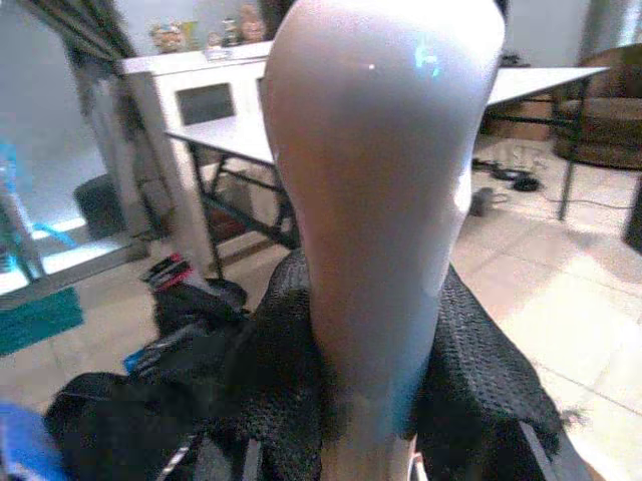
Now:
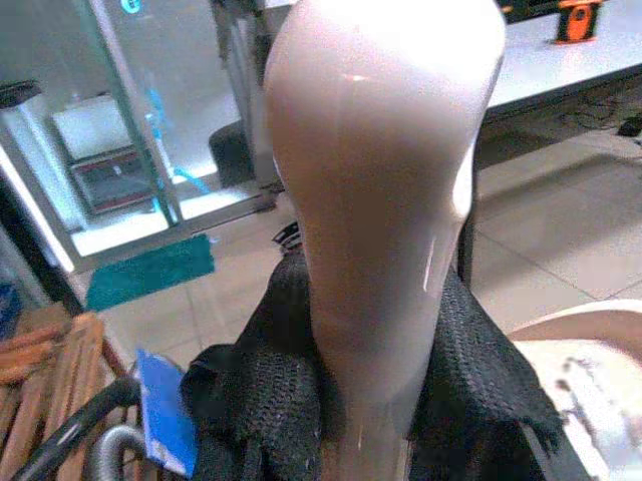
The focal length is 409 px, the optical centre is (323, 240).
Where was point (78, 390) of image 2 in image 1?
out of view
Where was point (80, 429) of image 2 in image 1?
out of view
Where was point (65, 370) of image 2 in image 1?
out of view
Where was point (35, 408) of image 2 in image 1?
out of view
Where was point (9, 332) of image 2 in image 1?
out of view
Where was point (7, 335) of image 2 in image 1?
out of view
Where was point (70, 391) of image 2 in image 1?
out of view
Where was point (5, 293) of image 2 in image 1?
out of view
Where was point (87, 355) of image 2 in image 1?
out of view
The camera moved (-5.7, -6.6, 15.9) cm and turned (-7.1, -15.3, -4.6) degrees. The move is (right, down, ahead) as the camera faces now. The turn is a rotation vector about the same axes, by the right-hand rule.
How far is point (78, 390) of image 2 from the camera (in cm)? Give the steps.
Same point in image 1: out of view, so can't triangulate
Depth ≈ 66.8 cm
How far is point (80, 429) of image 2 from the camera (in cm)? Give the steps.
Same point in image 1: out of view, so can't triangulate
Depth ≈ 56.2 cm
